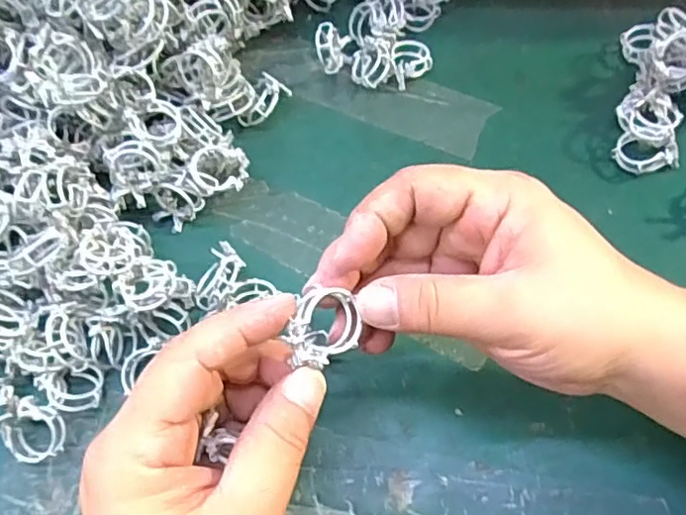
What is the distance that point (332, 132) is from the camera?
13.82 inches

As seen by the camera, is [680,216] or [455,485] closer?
[455,485]

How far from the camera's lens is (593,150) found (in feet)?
1.083

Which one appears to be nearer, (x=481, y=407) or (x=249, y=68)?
(x=481, y=407)

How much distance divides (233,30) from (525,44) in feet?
0.590

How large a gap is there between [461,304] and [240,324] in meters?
0.073

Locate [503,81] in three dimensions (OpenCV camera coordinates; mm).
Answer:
(97, -107, 356)

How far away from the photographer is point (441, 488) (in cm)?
25.7

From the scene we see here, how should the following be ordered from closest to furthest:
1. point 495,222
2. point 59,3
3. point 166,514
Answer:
point 166,514 → point 495,222 → point 59,3

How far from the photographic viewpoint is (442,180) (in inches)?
8.08

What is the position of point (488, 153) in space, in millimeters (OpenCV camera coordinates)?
(83, -60, 337)

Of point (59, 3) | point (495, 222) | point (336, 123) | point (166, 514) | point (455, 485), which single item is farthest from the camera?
point (336, 123)

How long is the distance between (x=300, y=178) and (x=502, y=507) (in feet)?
0.648

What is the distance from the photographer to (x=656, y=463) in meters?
0.256

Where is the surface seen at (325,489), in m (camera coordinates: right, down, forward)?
(-0.008, 0.103, 0.261)

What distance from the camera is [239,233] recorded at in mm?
323

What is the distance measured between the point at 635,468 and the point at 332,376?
5.53 inches

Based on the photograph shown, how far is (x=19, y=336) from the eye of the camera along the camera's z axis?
27.6 centimetres

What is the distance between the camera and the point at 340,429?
27.4 cm

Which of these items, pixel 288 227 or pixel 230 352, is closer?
pixel 230 352

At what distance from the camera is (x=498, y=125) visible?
344 mm

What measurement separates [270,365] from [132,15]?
212mm

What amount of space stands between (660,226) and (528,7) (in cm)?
16.9
